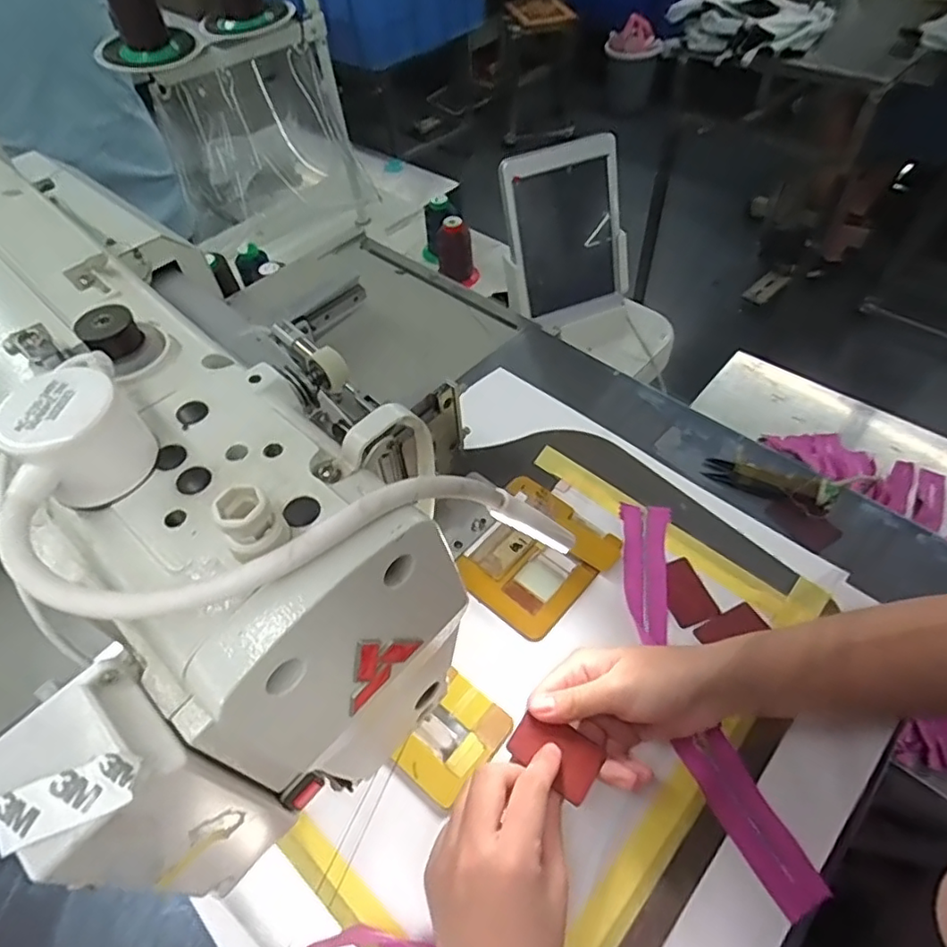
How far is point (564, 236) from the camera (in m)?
0.737
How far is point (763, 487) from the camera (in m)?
0.506
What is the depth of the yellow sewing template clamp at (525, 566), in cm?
47.6
